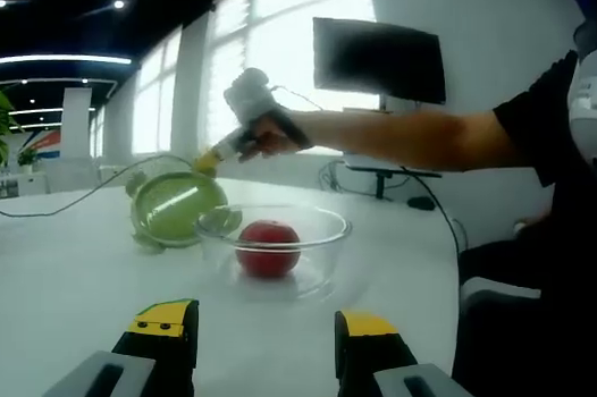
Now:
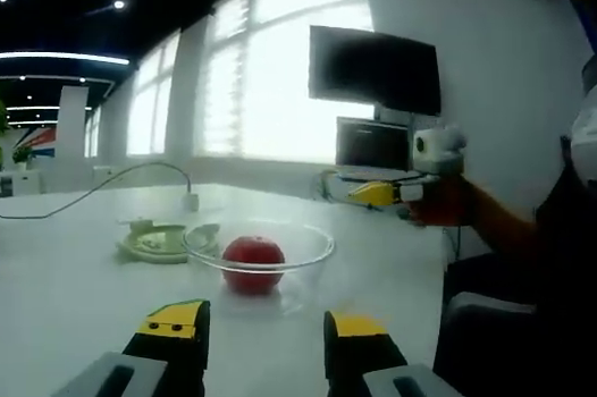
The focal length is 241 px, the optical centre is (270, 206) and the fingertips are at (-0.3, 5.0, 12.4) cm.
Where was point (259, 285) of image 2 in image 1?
[274, 267]
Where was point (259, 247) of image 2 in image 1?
[274, 230]
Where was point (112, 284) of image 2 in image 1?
[120, 275]
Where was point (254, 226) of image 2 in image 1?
[267, 211]
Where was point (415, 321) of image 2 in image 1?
[432, 306]
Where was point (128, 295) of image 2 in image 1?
[137, 285]
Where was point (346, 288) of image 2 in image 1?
[361, 272]
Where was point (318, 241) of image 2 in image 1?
[333, 222]
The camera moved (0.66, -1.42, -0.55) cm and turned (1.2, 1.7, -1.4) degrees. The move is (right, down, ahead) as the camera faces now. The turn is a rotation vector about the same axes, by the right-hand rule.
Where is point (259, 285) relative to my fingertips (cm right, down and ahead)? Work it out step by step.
Same point in image 1: (274, 267)
Lens distortion: too large to triangulate
Depth by eye ≈ 25.1 cm
Right of the camera ≈ -1.1 cm
Down from the camera ≈ 8.7 cm
Offset = (right, down, depth) - fingertips = (-1.1, 8.7, 25.1) - (-0.3, 5.0, 12.4) = (-0.8, 3.7, 12.7) cm
Between the fingers? no
